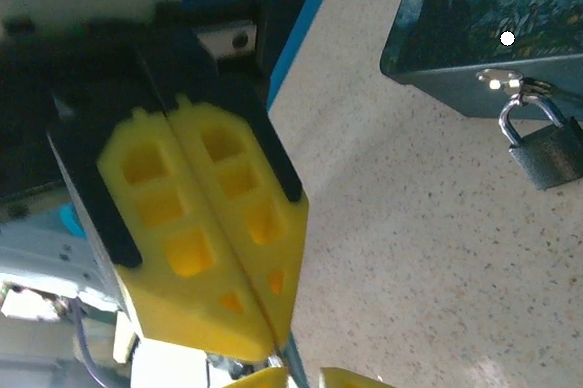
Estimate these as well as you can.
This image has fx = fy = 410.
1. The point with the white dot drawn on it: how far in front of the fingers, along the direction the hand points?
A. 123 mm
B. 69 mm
A.
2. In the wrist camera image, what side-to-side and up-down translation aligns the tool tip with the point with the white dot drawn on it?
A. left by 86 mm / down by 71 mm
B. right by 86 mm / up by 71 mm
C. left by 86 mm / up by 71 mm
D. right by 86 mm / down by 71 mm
B.
